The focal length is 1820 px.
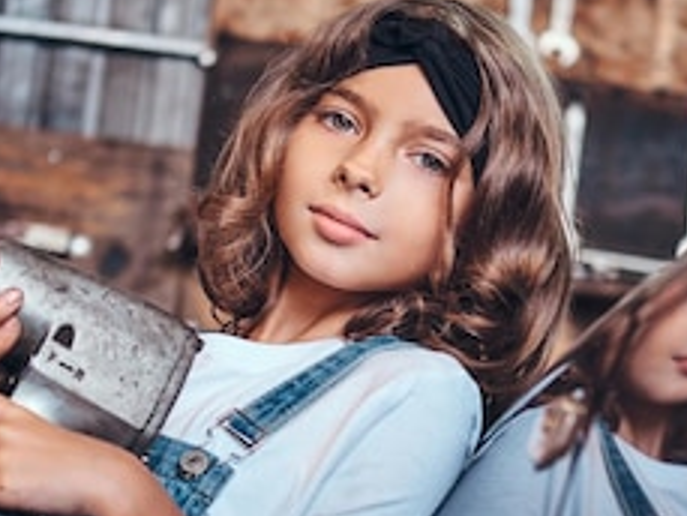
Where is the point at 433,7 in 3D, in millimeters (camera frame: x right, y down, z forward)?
(77, -214, 1567)

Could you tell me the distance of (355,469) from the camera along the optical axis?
4.09 feet

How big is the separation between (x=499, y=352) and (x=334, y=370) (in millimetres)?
230

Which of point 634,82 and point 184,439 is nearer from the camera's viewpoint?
point 184,439

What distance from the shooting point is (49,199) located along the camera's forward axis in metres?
3.73

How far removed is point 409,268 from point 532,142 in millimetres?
160

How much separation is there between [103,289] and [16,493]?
0.25 meters

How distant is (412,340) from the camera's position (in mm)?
1467

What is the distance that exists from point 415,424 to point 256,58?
254cm

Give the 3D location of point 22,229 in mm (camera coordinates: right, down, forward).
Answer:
(-646, -57, 3677)

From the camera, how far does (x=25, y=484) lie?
1.20 metres

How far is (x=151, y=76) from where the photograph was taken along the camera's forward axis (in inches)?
151

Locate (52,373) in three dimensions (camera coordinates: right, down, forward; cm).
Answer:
(-22, 9, 136)

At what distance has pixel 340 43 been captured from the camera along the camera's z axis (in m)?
1.61

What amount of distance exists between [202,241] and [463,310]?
12.3 inches

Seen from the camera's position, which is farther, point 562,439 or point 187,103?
point 187,103

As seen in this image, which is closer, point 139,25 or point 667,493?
point 667,493

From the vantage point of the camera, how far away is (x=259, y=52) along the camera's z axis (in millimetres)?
3756

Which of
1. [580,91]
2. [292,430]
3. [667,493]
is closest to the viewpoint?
[667,493]

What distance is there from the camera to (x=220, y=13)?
379cm

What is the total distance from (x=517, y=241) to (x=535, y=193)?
0.04 m

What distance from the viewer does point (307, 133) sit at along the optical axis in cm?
152

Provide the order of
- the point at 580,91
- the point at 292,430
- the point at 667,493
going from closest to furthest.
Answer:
the point at 667,493
the point at 292,430
the point at 580,91
